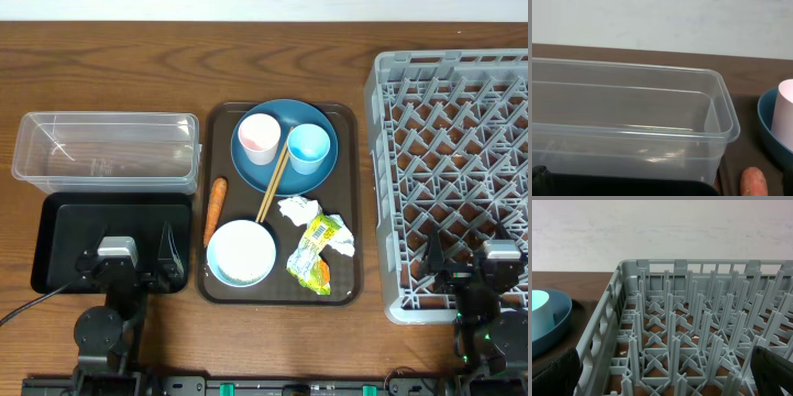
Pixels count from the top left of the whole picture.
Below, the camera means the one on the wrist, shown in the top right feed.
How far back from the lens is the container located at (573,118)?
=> The camera is separated from the container located at (573,118) by 364 mm.
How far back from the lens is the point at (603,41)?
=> The camera is separated from the point at (603,41) by 601 mm.
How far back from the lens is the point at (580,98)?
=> The camera is separated from the point at (580,98) by 346 mm.
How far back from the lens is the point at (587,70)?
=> The camera is separated from the point at (587,70) by 322 mm.
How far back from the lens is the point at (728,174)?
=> The camera is separated from the point at (728,174) by 300 mm.
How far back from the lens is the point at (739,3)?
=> The camera is separated from the point at (739,3) by 543 mm.
